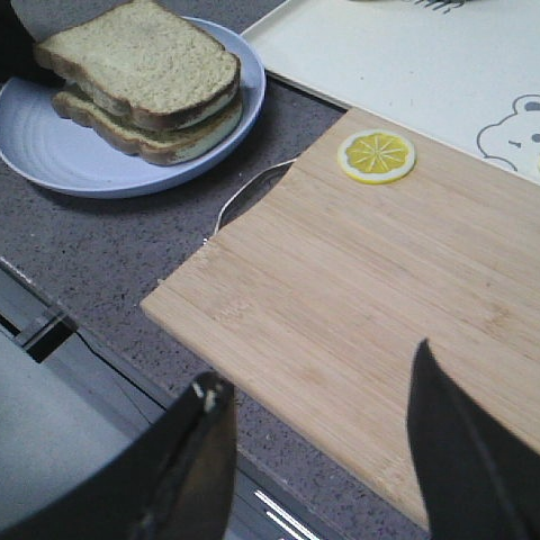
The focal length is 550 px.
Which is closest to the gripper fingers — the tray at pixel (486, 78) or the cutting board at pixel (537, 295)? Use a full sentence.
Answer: Considering the tray at pixel (486, 78) and the cutting board at pixel (537, 295), the one nearest the gripper tips turns out to be the cutting board.
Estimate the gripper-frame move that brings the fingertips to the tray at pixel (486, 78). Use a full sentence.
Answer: Go 15.3 cm to the right, 4.6 cm up and 42.1 cm forward.
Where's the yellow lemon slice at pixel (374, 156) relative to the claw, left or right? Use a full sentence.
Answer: To center on the yellow lemon slice at pixel (374, 156), the arm must translate right.
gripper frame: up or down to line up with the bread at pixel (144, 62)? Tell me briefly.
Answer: It's up in the gripper's frame.
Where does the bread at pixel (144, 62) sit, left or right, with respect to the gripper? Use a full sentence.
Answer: Relative to my fingers, the bread at pixel (144, 62) is on my left.
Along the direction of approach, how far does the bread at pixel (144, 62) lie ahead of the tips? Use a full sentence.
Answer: The along-axis distance from the fingertips to the bread at pixel (144, 62) works out to 36.8 cm.
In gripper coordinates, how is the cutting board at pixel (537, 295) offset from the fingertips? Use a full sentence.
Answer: Move the gripper 13.6 cm to the right, 7.1 cm down and 21.5 cm forward.
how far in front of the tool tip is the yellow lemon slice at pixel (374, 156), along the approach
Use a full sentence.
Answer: The axial distance from the jaws to the yellow lemon slice at pixel (374, 156) is 31.9 cm.
